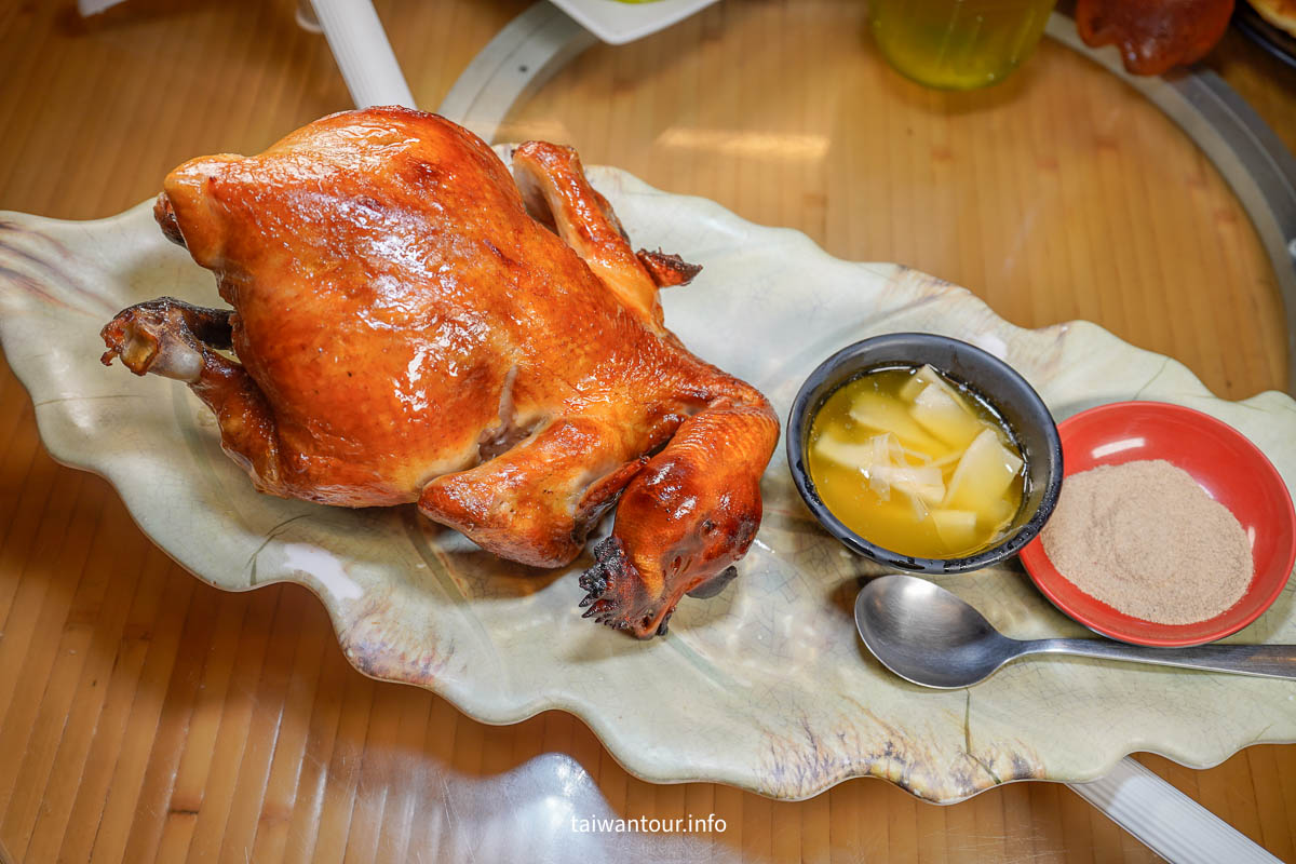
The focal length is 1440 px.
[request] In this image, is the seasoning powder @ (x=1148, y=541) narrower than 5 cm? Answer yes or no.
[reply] no
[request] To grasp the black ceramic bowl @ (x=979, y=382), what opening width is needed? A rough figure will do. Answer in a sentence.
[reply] It's about 10 cm across.
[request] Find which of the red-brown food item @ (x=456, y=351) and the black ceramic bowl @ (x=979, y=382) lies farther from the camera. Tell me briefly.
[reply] The black ceramic bowl.
